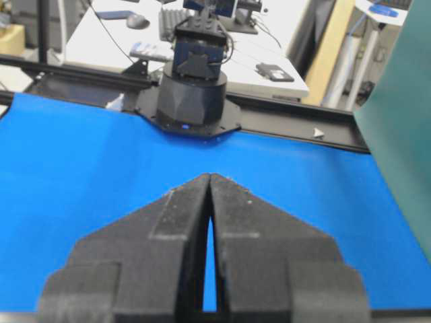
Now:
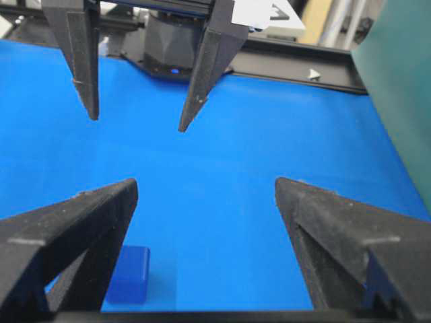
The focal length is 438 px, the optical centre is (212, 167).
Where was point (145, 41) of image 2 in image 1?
[158, 98]
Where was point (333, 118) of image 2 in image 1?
[336, 175]
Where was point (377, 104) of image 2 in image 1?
[379, 163]
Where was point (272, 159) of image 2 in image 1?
hidden
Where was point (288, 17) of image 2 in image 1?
[293, 80]
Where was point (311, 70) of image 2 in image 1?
[315, 129]
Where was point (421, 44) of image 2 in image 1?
[420, 107]
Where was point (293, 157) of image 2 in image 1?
[298, 211]
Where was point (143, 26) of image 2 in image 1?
[156, 84]
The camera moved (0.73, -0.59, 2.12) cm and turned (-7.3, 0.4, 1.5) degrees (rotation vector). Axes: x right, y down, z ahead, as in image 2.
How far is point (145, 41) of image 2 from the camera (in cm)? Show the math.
In image 1: (158, 98)
Lens distortion: small
Without the rotation = (158, 98) rotated by (7.3, -0.4, -1.5) degrees = (151, 41)
Shift in x = 151 - 145 = 6 px, too small to triangulate
Estimated depth: about 76.8 cm
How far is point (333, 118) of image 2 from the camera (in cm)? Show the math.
In image 1: (336, 175)
Lens distortion: small
Without the rotation = (336, 175) rotated by (7.3, -0.4, -1.5) degrees = (333, 116)
Shift in y = 116 - 118 = -2 px, too small to triangulate
Estimated depth: about 74.8 cm
